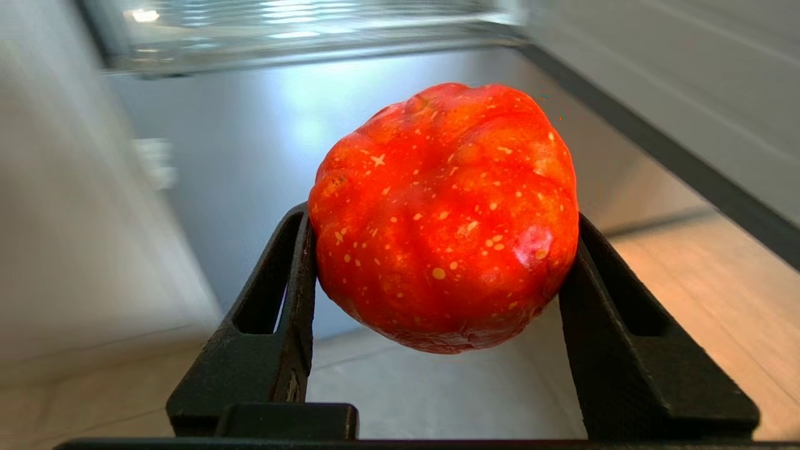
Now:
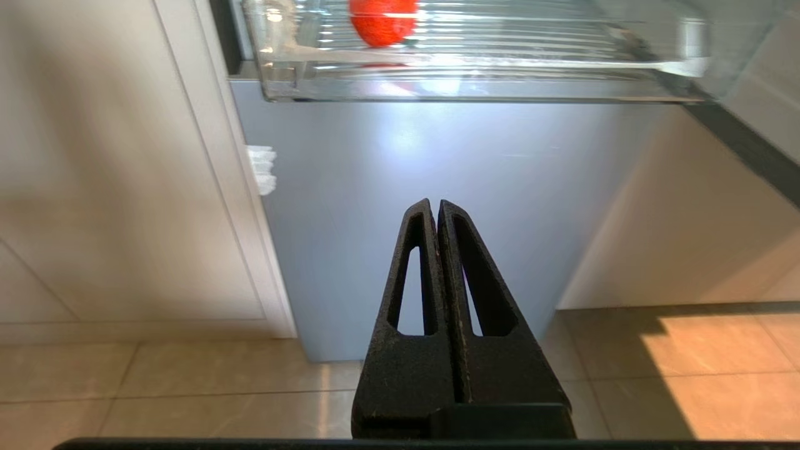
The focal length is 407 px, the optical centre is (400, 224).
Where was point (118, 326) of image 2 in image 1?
[24, 367]
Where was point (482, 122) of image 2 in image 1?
[360, 89]
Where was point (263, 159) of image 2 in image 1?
[156, 152]
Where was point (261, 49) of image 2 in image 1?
[127, 31]
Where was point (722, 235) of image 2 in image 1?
[589, 168]
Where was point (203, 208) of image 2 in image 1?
[101, 217]
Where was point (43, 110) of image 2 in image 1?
out of view
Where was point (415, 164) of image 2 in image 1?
[308, 136]
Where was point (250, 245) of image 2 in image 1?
[161, 248]
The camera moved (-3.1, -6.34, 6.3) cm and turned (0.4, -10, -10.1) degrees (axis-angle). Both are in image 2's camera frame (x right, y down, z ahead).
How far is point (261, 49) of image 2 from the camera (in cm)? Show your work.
Same point in image 1: (127, 31)
Lens distortion: small
Without the rotation = (127, 31) rotated by (-0.4, 10, 10.1) degrees = (253, 16)
Disparity in y = 16 − 49 = -33 px
Pixels from centre = 16 − 224 = -208 px
Depth = (focal length × move down − pixels from centre × move ahead) ÷ disparity = (407 × (-6.34) − (-208) × 6.3) ÷ (-33) = (-2580.38 − (-1310.4)) ÷ (-33) = -1269.98 ÷ (-33) = 38.5 cm
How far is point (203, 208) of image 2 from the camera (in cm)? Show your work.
Same point in image 1: (101, 217)
Lens distortion: small
Without the rotation = (101, 217) rotated by (-0.4, 10, 10.1) degrees = (203, 179)
Disparity in y = 179 − 208 = -29 px
Pixels from centre = 179 − 224 = -45 px
Depth = (focal length × move down − pixels from centre × move ahead) ÷ disparity = (407 × (-6.34) − (-45) × 6.3) ÷ (-29) = (-2580.38 − (-283.5)) ÷ (-29) = -2296.88 ÷ (-29) = 79.2 cm
